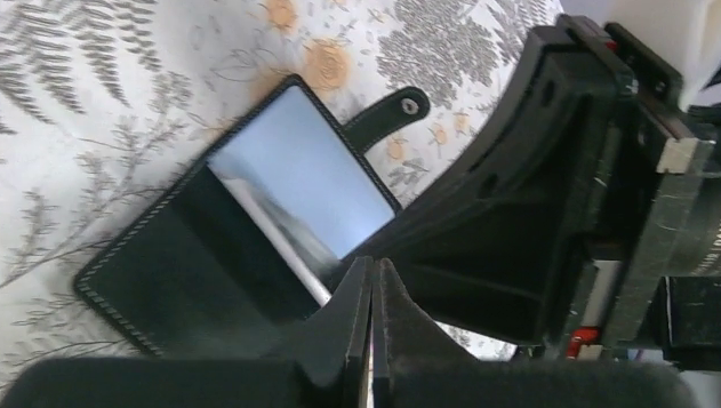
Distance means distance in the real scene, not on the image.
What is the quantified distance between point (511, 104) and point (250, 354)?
0.521ft

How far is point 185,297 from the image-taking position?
214 mm

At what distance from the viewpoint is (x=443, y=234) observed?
167 mm

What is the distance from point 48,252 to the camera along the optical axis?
18.8cm

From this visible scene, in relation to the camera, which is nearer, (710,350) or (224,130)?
(224,130)

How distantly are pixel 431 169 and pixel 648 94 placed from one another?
21.0cm

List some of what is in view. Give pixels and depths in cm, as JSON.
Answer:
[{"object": "snap stud", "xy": [410, 106], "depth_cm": 30.9}]

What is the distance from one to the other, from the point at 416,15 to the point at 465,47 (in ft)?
0.180

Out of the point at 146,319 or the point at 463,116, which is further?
the point at 463,116

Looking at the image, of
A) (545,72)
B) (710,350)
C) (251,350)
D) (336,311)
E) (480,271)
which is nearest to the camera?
(336,311)

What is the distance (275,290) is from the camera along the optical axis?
0.241m

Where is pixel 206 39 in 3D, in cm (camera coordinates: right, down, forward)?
(-7.5, -8.1, 24.4)

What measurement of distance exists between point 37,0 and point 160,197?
0.091m

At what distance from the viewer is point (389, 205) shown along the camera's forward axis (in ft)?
0.975

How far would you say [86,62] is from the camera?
207mm

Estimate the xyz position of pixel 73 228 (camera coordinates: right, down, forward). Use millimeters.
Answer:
(-111, 9, 195)

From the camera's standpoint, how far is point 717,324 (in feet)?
1.012

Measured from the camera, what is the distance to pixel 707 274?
5.93 inches
